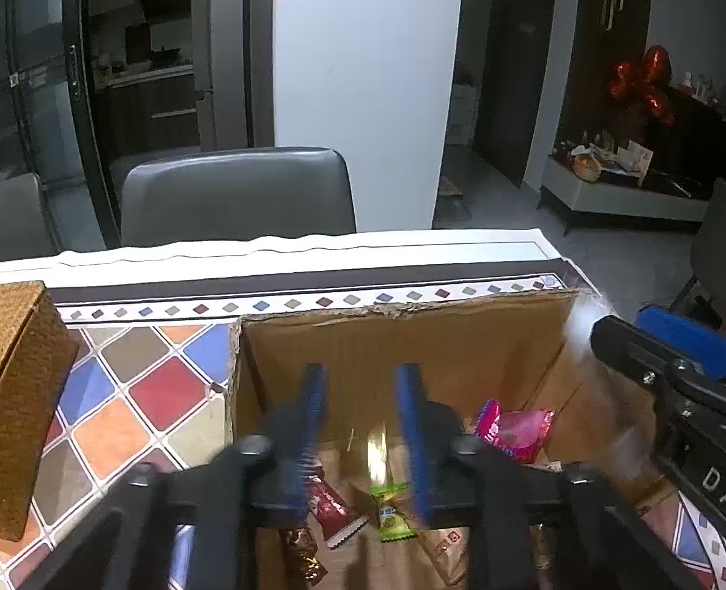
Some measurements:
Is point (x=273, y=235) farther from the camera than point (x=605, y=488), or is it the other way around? point (x=273, y=235)
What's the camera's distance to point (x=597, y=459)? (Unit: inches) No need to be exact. 8 in
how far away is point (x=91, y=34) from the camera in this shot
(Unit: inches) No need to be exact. 83 in
